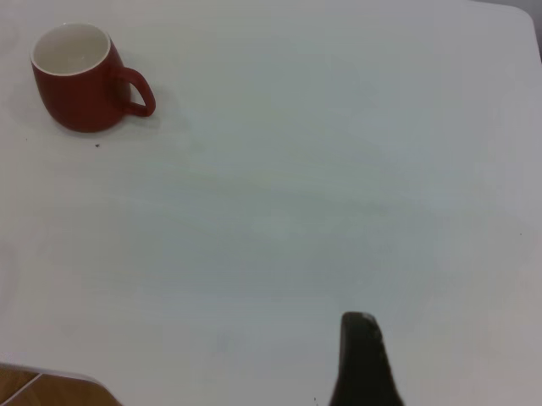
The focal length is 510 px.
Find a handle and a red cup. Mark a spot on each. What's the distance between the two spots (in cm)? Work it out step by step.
Handle: pixel (129, 75), depth ≈ 54.0 cm
Red cup: pixel (81, 75), depth ≈ 50.8 cm
Offset in the image plane ≈ 3.8 cm
Depth offset = 54.0 - 50.8 = 3.2 cm
Straight-line distance = √(offset in the image plane² + depth offset²) = √(3.8² + 3.2²) = 5.0 cm
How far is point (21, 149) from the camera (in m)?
0.57
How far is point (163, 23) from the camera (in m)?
0.68
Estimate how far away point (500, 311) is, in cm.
48.6
